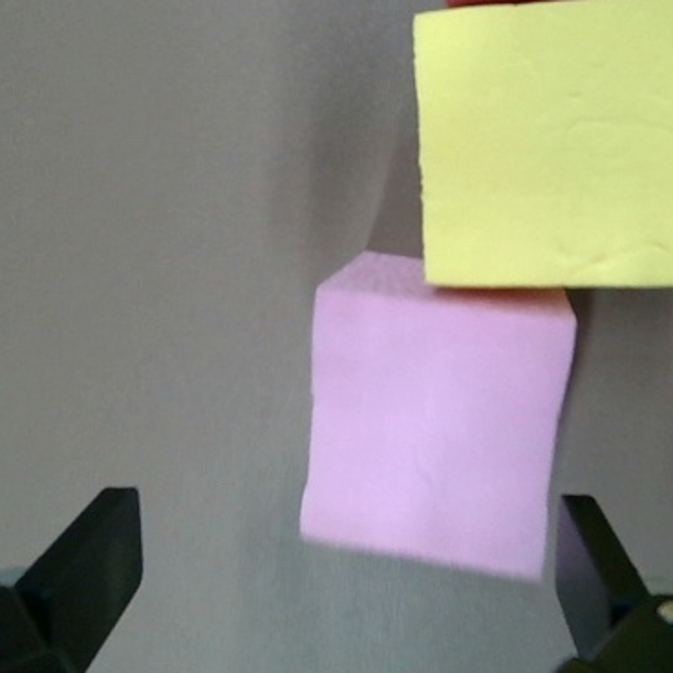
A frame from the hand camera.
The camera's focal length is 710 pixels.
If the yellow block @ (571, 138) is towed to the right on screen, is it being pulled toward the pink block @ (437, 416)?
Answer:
no
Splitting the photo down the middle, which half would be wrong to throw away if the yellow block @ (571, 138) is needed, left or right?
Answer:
right
